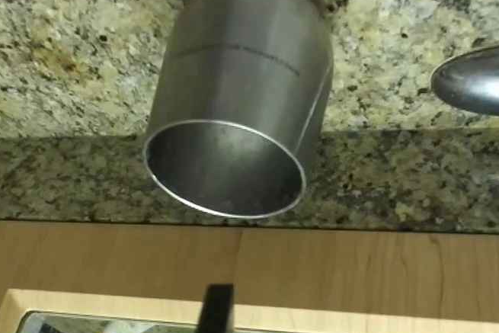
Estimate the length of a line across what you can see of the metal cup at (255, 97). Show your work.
Physical size ≈ 7.8 cm
Edge pixels: (160, 75), (323, 114)
Size in the image = √((323 − 160)² + (114 − 75)²) = 168 px
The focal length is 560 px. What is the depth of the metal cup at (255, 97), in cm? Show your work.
Distance = focal length × physical size / size in the image = 560 × 7.8 / 168 = 26.0 cm
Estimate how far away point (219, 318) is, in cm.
13.5
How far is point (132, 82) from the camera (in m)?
0.382
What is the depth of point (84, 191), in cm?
42.0
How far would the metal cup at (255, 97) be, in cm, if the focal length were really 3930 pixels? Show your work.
Distance = focal length × physical size / size in the image = 3930 × 7.8 / 168 = 182.5 cm
